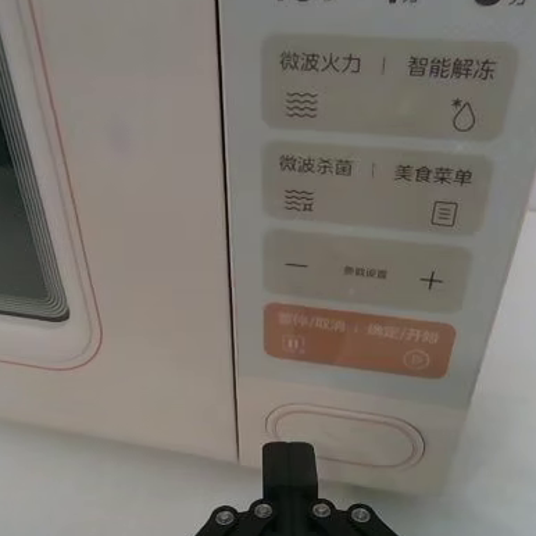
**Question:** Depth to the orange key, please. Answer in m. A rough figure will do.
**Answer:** 0.17

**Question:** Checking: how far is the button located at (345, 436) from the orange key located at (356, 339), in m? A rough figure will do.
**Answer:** 0.05

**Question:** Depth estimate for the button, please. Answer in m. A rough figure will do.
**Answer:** 0.19

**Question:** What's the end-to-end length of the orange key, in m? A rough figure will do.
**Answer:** 0.06

